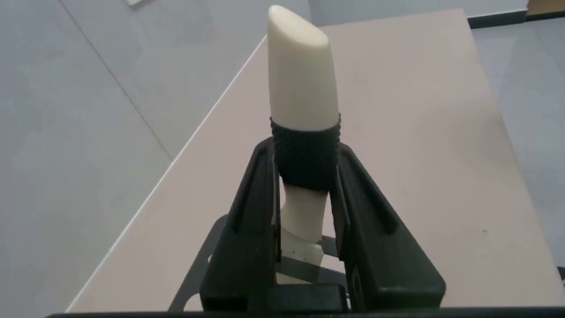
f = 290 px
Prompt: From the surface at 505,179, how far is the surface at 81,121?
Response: 59.3 centimetres

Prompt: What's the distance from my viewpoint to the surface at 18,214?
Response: 34.6 centimetres

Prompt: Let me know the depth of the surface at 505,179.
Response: 37.1 centimetres

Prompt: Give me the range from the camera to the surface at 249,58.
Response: 84.6 centimetres

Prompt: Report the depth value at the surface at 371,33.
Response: 78.2 centimetres

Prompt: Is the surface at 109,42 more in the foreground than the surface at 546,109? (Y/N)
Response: Y

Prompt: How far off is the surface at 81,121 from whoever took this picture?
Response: 41.1 centimetres

